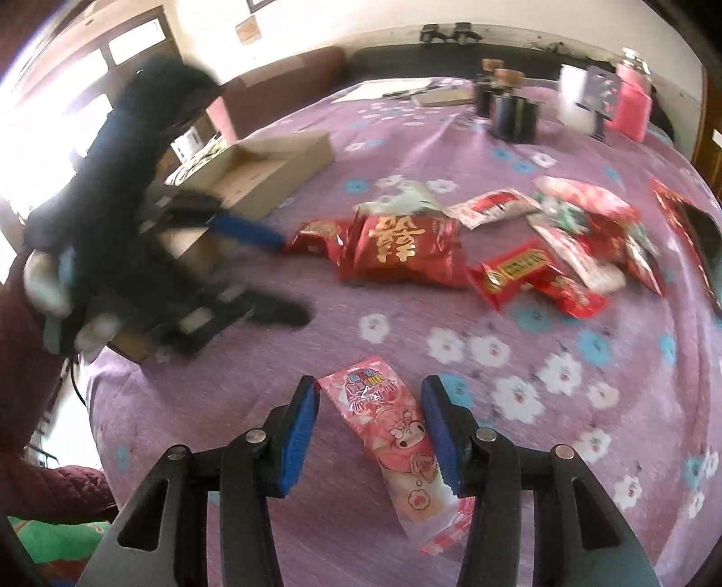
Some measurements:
**Question:** Camera-to-pixel (561, 245) range? No need to be exact. Say it as you would aloud.
**Answer:** Fifteen centimetres.

**Question:** What's the distance between pixel (296, 141) and the pink cartoon packet at (392, 433)? No need to be exact. Say it as you would aloud.
**Answer:** Thirty-three centimetres.

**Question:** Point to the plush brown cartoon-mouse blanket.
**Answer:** Not in frame.

**Question:** What's the straight distance from pixel (197, 399) over to pixel (455, 464)? No need to be exact. Say it as you would aloud.
**Answer:** Fifteen centimetres.

